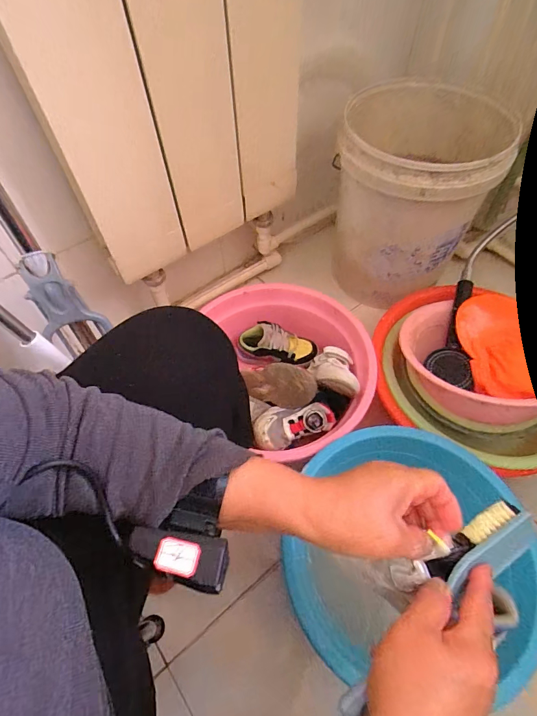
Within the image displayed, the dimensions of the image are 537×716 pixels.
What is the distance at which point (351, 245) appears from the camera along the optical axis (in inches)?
32.71

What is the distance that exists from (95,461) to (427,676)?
244 millimetres

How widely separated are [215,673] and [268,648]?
0.276ft

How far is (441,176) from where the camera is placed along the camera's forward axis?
60.5 cm

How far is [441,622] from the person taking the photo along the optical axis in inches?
10.00

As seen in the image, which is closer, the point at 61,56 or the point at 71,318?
the point at 61,56

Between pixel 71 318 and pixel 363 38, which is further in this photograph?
pixel 363 38

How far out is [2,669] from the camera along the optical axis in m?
0.17

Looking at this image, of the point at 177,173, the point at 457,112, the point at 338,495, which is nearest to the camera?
the point at 338,495

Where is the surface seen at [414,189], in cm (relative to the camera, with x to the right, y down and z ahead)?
(23.7, -27.5, 61.9)

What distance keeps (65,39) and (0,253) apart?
341 millimetres

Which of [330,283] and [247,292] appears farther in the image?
[330,283]

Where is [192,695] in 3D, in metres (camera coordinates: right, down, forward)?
(-0.110, 0.491, 0.552)

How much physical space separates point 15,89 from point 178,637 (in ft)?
2.56

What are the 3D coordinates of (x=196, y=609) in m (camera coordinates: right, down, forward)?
(-0.115, 0.405, 0.610)

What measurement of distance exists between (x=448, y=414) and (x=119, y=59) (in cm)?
67.4

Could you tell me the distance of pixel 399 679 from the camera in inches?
8.84

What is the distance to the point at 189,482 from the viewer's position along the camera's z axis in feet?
0.87

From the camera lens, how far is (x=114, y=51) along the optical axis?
0.41 m

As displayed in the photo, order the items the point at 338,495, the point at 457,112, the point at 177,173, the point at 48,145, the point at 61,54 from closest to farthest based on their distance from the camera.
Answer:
the point at 338,495
the point at 61,54
the point at 48,145
the point at 177,173
the point at 457,112

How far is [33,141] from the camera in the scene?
518 mm

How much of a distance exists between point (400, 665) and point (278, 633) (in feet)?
1.46

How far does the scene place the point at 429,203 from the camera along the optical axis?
642mm
